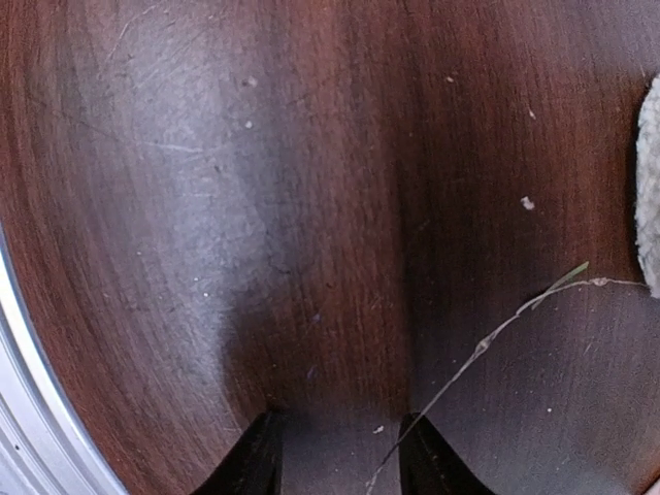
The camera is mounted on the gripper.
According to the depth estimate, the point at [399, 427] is 0.097 metres from the camera.
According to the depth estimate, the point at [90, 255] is 0.078 metres from the camera.
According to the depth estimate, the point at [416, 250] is 0.084 metres from the camera.
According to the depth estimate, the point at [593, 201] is 0.085 metres from the camera.
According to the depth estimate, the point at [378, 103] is 0.075 metres from the camera.
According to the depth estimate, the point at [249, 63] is 0.071 metres from the camera.
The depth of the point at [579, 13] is 0.071 metres.
